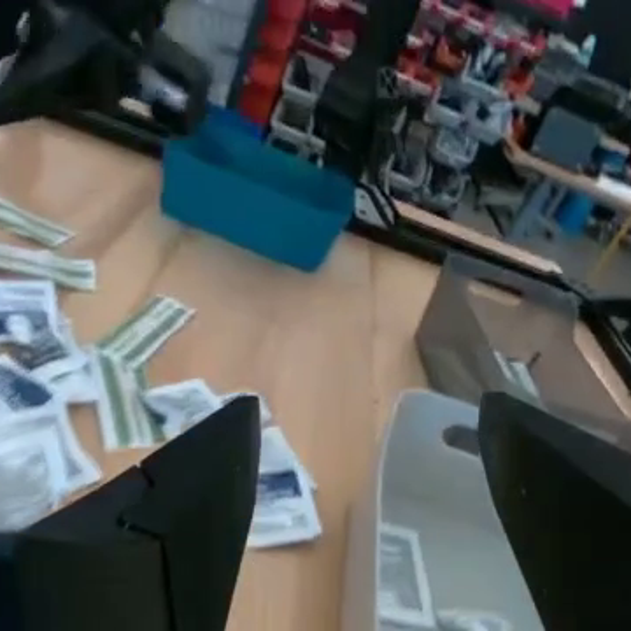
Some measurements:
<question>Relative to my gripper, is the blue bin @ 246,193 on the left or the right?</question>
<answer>Easy: left.</answer>
